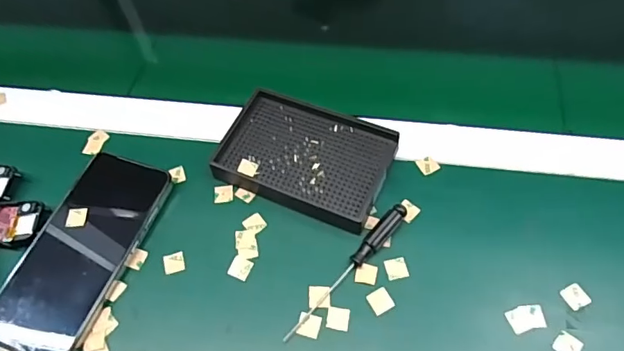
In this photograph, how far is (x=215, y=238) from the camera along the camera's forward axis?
387mm

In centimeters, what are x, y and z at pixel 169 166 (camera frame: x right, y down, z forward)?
(-12.6, -0.8, 42.4)

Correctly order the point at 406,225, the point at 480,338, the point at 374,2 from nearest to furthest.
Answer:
the point at 480,338 → the point at 406,225 → the point at 374,2

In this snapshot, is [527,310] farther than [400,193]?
No

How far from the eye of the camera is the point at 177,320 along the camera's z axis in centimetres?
35.7

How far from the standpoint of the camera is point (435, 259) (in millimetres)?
369

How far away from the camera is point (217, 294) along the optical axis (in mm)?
365

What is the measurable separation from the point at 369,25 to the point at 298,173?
35.54 inches

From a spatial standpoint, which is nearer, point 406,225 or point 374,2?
point 406,225

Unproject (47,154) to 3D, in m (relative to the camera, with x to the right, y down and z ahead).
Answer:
(-0.239, -0.019, 0.434)

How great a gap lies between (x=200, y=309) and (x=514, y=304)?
227mm

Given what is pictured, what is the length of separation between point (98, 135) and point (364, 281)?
0.278 m

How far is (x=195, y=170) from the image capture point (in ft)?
1.400

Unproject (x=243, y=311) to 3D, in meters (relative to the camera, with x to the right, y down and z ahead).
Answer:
(-0.051, 0.099, 0.357)

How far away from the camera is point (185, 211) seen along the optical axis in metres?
0.403

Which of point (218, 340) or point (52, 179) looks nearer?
point (218, 340)

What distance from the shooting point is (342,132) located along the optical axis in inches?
16.37

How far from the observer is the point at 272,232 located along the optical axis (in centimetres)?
38.7

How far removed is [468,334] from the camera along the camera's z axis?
0.340 metres

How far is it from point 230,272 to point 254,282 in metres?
0.021

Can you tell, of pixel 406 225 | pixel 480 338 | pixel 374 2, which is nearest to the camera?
pixel 480 338

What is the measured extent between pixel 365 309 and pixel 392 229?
64 millimetres

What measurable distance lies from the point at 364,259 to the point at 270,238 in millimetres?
76
